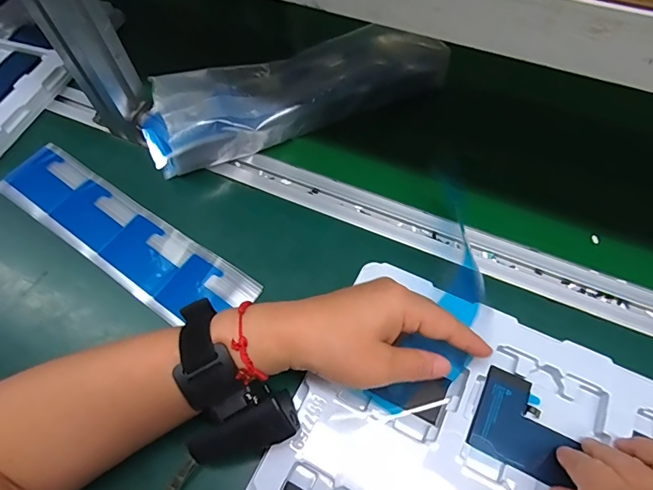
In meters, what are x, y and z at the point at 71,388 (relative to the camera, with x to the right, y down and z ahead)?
(-0.155, 0.087, 0.258)

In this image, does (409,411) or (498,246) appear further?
(498,246)

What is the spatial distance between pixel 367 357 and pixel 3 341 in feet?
1.026

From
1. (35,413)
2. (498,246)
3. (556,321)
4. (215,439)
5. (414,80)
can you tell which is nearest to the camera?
(35,413)

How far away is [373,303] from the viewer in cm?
25.9

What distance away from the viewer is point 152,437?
0.934 ft

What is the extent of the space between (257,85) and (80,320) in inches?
10.97

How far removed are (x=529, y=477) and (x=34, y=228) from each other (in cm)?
46.8

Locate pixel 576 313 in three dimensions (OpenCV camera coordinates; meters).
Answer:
(0.207, 0.056, 0.350)

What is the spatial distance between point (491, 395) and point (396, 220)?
0.569 ft

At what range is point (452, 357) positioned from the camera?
12.72 inches

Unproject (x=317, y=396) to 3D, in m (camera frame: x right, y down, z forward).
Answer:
(-0.007, 0.112, 0.312)

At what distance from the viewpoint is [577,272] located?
1.201 ft

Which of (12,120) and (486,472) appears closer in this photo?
(486,472)

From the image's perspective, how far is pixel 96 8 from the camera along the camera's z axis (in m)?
0.355

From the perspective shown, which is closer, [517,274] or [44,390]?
[44,390]

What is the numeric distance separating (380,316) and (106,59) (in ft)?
1.132

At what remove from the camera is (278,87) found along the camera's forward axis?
0.439m

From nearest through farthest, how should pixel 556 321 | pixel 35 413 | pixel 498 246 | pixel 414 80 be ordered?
pixel 35 413, pixel 556 321, pixel 498 246, pixel 414 80

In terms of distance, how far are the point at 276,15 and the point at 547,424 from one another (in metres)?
0.613

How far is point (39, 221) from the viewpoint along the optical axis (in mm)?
409

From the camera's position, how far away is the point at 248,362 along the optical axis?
0.259 meters

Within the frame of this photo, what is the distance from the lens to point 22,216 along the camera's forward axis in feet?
1.359
